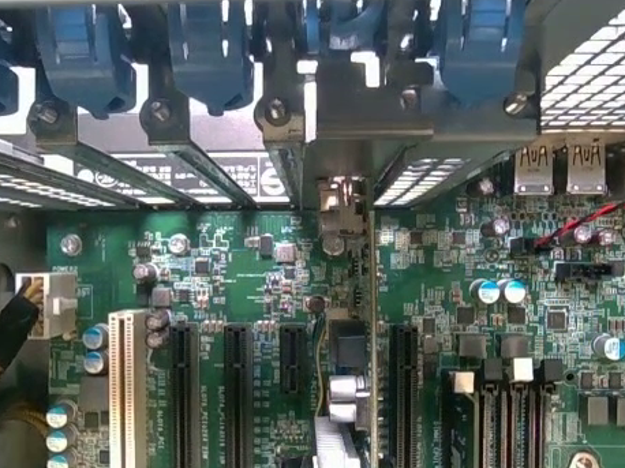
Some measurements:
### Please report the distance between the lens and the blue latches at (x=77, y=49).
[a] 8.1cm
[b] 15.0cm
a

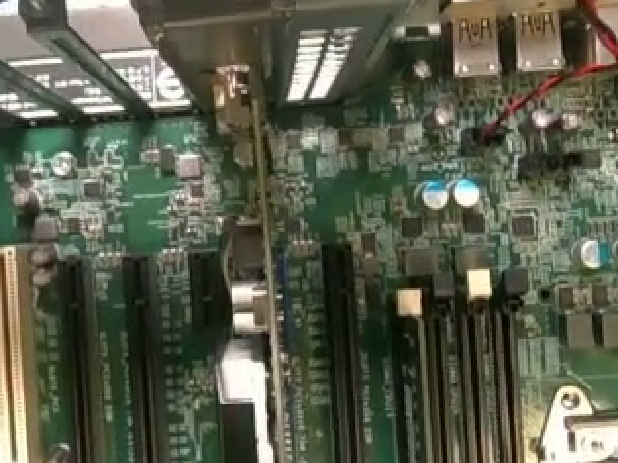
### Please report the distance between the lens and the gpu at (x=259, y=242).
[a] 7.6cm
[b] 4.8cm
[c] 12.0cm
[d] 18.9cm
d

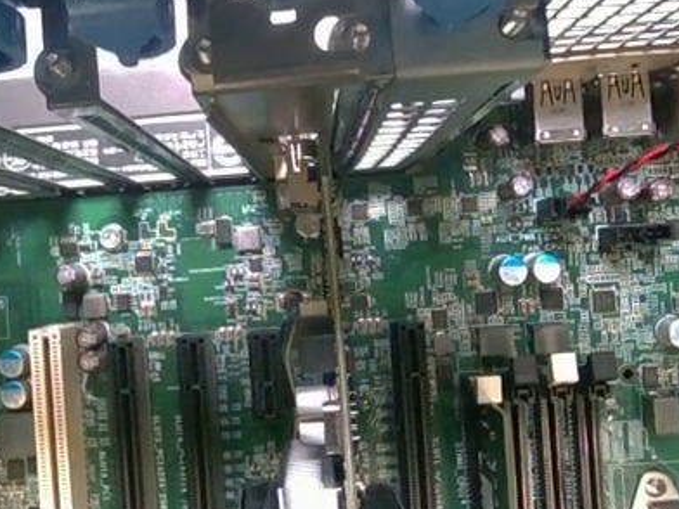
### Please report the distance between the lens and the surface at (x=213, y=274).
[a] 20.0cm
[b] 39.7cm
a

